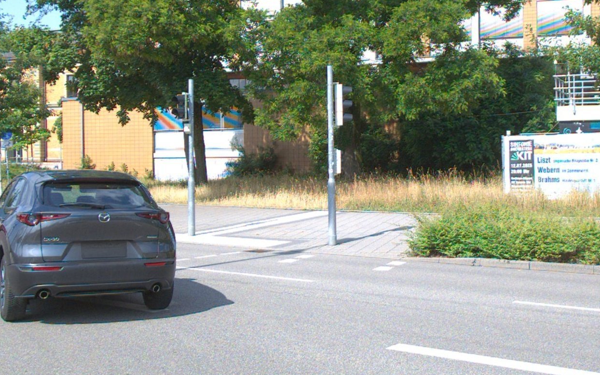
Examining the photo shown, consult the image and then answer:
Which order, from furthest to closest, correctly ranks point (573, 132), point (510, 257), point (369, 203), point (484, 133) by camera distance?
1. point (484, 133)
2. point (369, 203)
3. point (573, 132)
4. point (510, 257)

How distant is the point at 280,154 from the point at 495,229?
93.8 ft

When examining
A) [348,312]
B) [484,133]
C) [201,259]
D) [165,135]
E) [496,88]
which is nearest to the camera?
[348,312]

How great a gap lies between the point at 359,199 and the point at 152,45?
26.0ft

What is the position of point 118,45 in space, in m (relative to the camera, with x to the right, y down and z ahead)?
(-5.40, -4.03, 23.19)

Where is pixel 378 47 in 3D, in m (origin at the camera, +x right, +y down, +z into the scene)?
(2.55, -4.31, 25.11)

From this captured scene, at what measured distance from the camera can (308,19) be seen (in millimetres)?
24303

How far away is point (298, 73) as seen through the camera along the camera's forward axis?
24.2 meters

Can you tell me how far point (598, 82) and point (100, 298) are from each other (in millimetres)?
8987

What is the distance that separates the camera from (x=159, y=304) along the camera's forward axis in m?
8.10

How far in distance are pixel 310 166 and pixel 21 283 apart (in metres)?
33.4

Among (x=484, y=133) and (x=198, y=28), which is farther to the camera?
(x=484, y=133)

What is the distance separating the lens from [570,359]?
6.36m

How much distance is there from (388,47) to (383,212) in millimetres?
5741

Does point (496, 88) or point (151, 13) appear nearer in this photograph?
point (151, 13)

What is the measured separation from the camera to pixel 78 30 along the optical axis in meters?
28.9

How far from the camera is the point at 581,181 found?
1998 cm

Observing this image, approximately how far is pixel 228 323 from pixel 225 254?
691 cm

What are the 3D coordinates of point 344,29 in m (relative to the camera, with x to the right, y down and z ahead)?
(1.40, -4.78, 24.56)

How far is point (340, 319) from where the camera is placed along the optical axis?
8.14m

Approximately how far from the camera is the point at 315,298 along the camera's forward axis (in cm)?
957

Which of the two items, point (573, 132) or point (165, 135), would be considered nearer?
point (573, 132)

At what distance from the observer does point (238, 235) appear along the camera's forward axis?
705 inches
